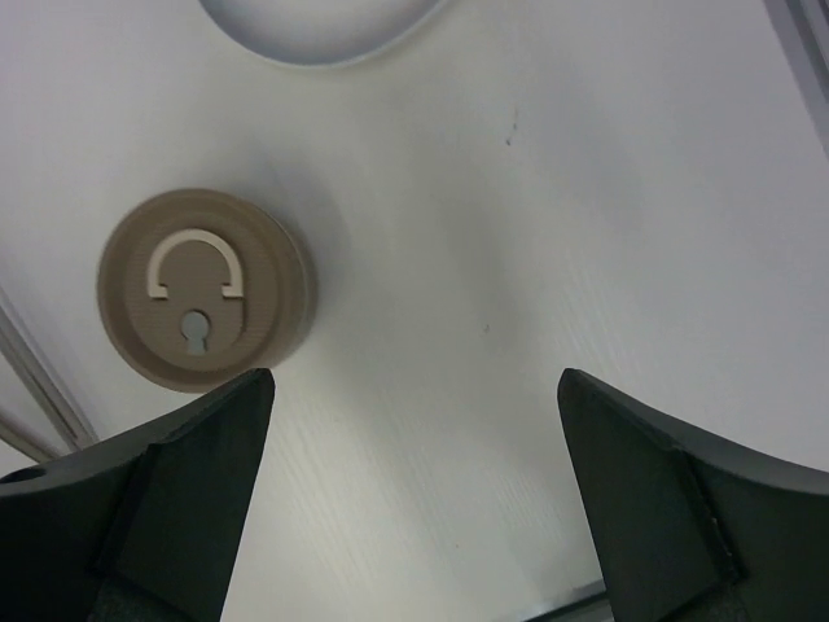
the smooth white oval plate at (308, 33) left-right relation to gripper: Left.
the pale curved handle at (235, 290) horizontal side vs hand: Left.
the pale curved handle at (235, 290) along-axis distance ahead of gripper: 11.0 centimetres.
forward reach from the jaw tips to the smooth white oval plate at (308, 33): 26.2 centimetres.
